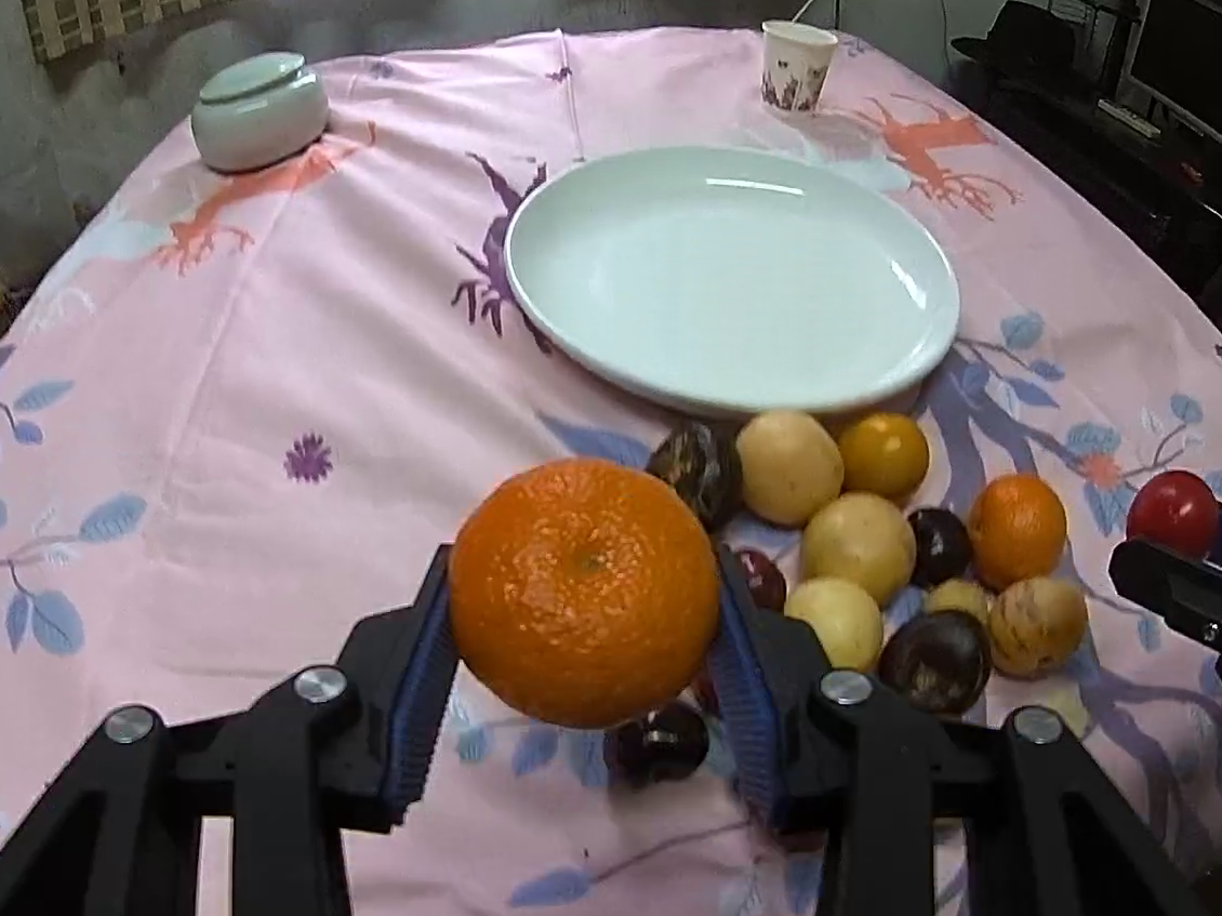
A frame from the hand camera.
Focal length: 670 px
**To guide a person at the camera from the paper cup at pixel [794, 52] to the large orange at pixel [583, 580], do I say go left or right?**
left

**If a line-scan sensor read this frame column by column starting from the left edge, which would it capture first, the paper cup at pixel [794, 52] or the large orange at pixel [583, 580]?**
the large orange

**Would the part of the pink cloth at pixel [223, 442] be in the half of this photo touching the neighbouring image if the neighbour went on the left?**
yes

